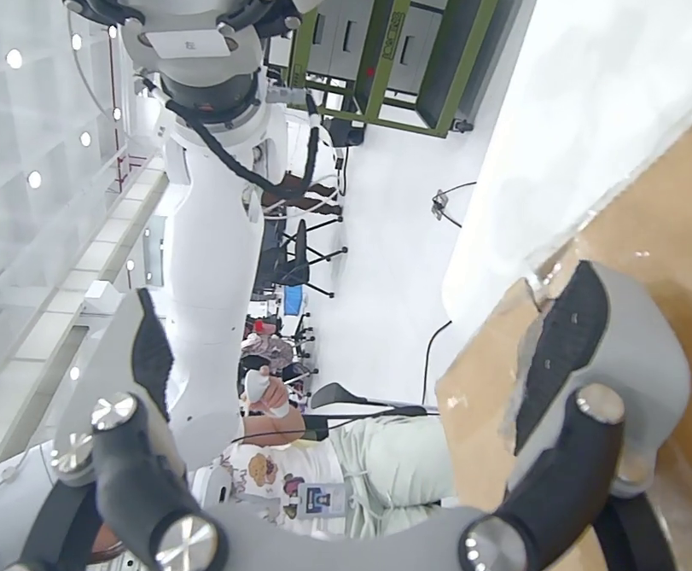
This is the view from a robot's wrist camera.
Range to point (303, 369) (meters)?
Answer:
3.843 meters
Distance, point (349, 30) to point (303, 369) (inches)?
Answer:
115.4 inches
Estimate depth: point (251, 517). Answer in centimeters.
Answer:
6.1 centimeters
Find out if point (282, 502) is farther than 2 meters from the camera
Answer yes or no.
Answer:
no
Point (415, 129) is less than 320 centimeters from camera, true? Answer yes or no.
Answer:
yes
